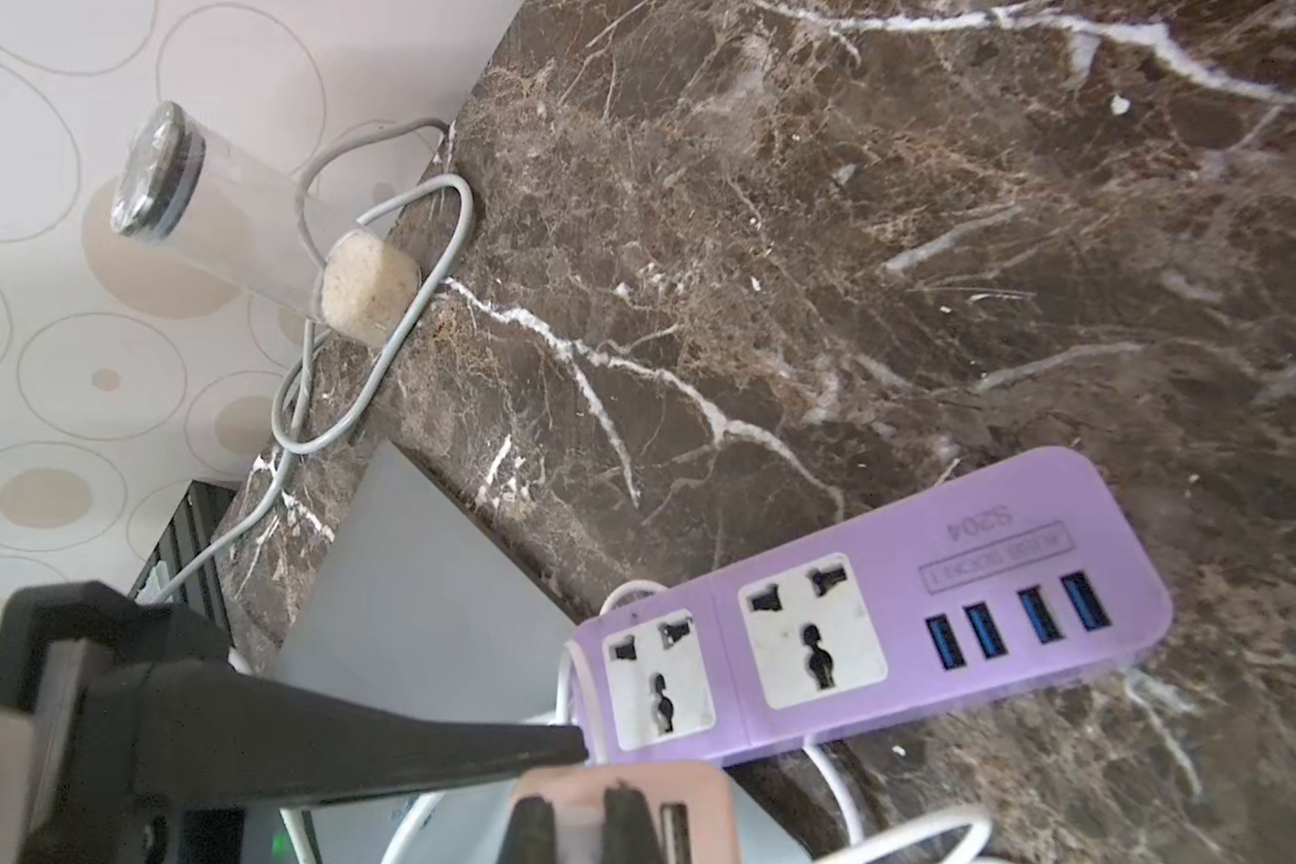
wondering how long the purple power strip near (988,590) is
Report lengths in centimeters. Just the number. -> 15
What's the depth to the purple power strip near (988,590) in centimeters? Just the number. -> 16
